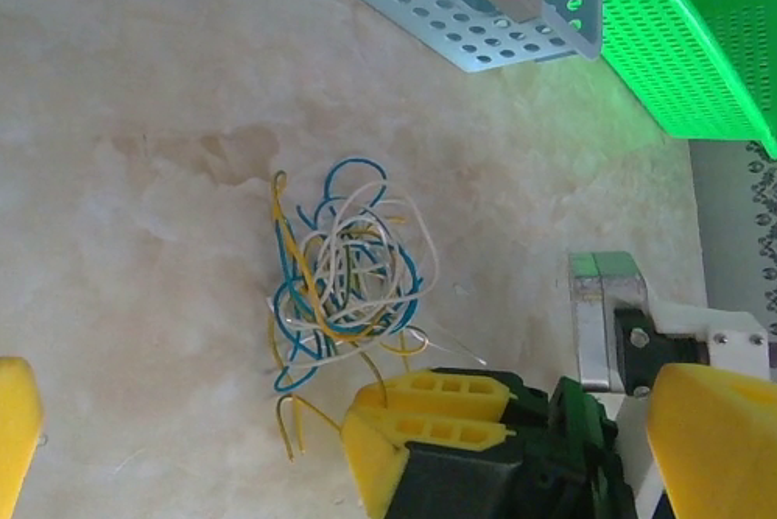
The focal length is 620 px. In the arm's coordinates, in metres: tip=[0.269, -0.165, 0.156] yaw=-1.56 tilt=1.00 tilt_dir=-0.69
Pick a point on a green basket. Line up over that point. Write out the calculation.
Green basket: at (696, 30)
Where the gripper would land: (23, 351)
Gap right in the picture ≈ 0.375 m
Gap up in the picture ≈ 0.207 m
Picture right, in the arm's axes = (cos(yaw), sin(yaw)) = (cos(-1.56), sin(-1.56)) = (0.011, -1.000)
Picture up, in the arm's axes = (-sin(yaw), cos(yaw)) = (1.000, 0.011)
Move = gap right · picture right + gap up · picture up = 0.375 · (0.011, -1.000) + 0.207 · (1.000, 0.011) = (0.211, -0.373) m
Target = tip + move = (0.269, -0.165) + (0.211, -0.373) = (0.480, -0.538) m
Distance to move = √(0.211² + (-0.373)²) = 0.429 m
Already lined up (within 0.02 m)? 0.429 ≥ 0.02, so no
